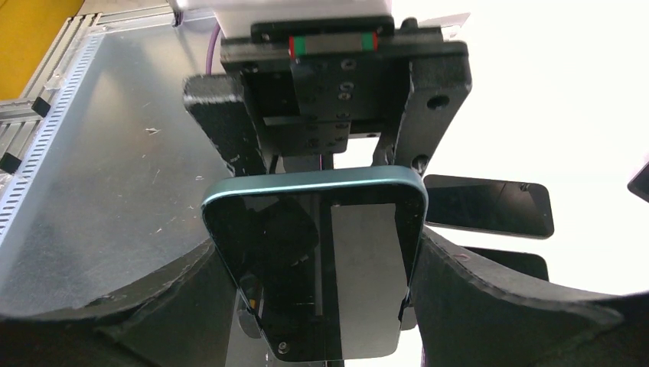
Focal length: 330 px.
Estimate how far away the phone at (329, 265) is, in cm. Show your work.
Real size ≈ 7.1 cm
Opposite edges: (230, 272), (416, 259)
Size in the image = √((416 − 230)² + (272 − 259)²) = 186 px
Depth = focal length × real size / size in the image = 330 × 7.1 / 186 = 12.6 cm
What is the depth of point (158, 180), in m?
0.495
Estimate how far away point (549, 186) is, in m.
0.408
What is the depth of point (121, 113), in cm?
57.8
